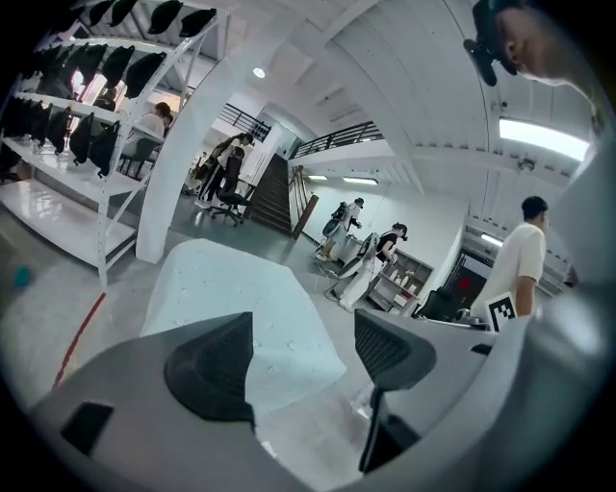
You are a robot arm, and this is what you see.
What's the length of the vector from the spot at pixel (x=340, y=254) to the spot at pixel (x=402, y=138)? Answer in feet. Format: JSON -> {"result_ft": 9.5}
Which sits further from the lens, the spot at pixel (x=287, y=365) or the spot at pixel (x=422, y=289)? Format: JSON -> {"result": "spot at pixel (x=422, y=289)"}
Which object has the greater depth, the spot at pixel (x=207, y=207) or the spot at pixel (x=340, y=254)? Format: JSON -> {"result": "spot at pixel (x=340, y=254)"}
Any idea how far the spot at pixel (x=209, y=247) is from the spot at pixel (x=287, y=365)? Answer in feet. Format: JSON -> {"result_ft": 1.7}
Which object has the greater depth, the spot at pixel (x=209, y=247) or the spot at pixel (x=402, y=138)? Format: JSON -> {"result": "spot at pixel (x=402, y=138)"}
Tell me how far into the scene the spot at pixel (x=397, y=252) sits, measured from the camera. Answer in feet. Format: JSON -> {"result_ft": 9.3}
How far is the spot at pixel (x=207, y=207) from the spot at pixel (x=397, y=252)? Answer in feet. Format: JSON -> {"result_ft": 12.5}
